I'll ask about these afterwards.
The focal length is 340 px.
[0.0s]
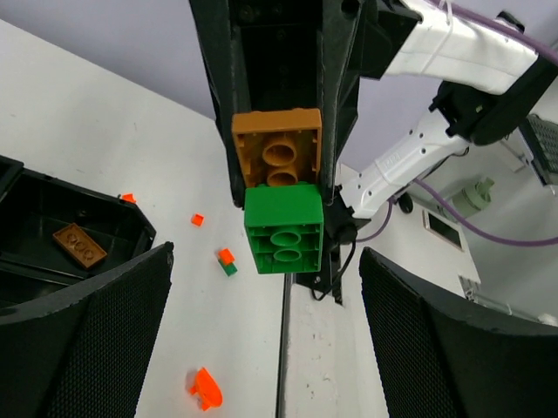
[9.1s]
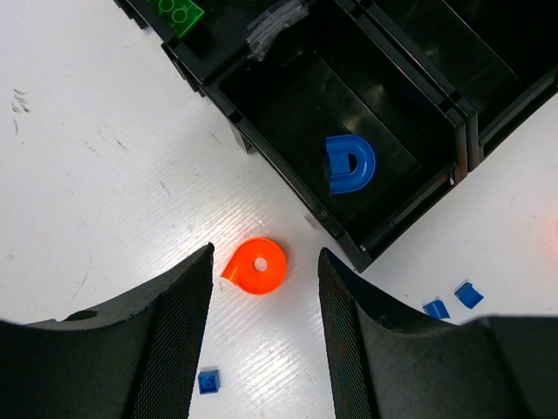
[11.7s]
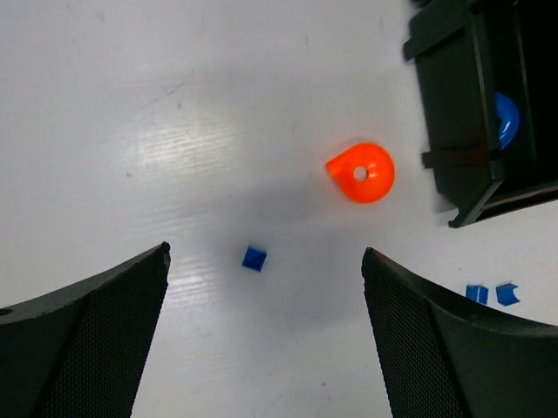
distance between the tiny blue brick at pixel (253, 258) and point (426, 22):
21.9 centimetres
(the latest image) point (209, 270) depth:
27.4 centimetres
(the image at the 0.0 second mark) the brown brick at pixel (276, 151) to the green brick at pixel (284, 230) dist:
3.2 centimetres
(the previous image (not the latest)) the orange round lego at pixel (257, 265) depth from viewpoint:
29.6 centimetres
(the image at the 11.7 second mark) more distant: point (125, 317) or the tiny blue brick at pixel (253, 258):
the tiny blue brick at pixel (253, 258)
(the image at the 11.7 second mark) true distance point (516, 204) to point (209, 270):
25.1 centimetres
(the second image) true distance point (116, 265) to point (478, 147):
31.8 centimetres
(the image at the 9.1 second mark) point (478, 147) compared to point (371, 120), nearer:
point (478, 147)
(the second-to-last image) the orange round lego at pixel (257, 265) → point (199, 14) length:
21.9 centimetres
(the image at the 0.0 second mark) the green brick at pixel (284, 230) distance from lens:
13.9 centimetres
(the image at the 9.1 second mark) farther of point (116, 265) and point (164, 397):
point (116, 265)
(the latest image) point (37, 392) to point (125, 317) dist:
3.7 centimetres
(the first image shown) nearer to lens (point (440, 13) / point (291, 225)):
point (291, 225)
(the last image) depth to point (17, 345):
6.4 centimetres
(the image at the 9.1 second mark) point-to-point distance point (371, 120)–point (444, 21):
11.7 centimetres
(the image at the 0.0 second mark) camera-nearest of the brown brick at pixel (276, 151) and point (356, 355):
the brown brick at pixel (276, 151)
